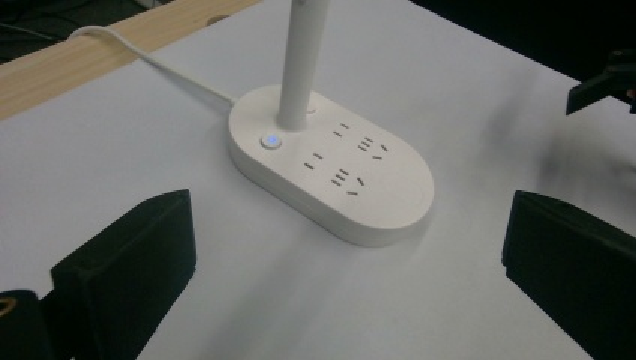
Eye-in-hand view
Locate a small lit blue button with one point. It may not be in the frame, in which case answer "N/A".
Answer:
(272, 143)
